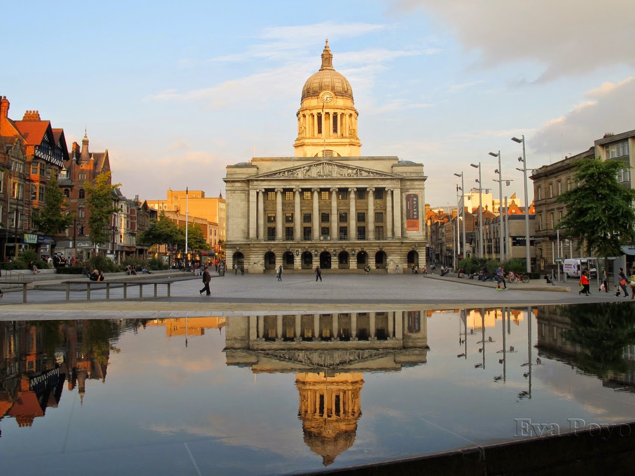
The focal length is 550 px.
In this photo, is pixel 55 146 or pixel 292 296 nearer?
pixel 292 296

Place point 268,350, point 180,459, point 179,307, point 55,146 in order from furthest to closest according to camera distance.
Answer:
1. point 55,146
2. point 179,307
3. point 268,350
4. point 180,459

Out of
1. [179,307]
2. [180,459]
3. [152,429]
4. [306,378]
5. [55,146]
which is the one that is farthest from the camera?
[55,146]

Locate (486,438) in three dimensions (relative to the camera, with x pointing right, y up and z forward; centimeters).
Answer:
(187, -223, 605)

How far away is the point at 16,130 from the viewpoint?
6877cm

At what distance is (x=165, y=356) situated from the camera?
38.9ft

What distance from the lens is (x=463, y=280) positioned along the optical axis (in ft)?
197

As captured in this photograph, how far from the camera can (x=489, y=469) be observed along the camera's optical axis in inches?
221

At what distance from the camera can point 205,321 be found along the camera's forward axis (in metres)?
18.7

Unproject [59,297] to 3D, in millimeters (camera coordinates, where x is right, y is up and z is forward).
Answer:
(-13938, -3236, 29613)

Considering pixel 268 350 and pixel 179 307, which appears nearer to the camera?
pixel 268 350

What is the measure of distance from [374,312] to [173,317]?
773 centimetres

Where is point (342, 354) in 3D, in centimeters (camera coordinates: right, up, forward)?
(53, -249, 1164)

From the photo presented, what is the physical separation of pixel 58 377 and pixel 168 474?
534cm

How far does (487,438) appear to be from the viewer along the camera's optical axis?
607cm

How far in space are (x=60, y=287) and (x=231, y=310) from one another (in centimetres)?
2220

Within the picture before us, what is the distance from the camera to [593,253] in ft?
208

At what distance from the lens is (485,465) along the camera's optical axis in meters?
5.60

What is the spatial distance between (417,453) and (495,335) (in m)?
9.96

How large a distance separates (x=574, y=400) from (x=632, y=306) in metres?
20.4

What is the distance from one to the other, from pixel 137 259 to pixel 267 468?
220 feet

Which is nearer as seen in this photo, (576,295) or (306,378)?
(306,378)

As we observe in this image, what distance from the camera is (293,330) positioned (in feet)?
53.1
